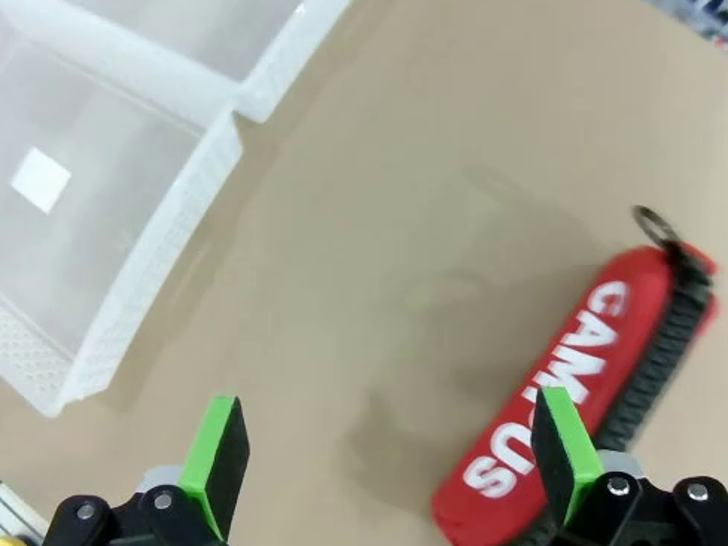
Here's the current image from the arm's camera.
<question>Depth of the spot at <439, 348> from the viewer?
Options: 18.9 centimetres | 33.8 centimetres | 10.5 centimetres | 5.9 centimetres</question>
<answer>33.8 centimetres</answer>
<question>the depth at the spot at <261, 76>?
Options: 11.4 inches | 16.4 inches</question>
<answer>11.4 inches</answer>
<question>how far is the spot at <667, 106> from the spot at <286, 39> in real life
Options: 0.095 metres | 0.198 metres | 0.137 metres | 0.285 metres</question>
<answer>0.285 metres</answer>
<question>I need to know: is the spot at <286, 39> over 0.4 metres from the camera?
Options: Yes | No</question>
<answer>No</answer>
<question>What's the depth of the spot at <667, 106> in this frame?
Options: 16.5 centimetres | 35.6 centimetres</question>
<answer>35.6 centimetres</answer>
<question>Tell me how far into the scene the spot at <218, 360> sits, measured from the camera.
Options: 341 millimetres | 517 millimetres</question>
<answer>341 millimetres</answer>
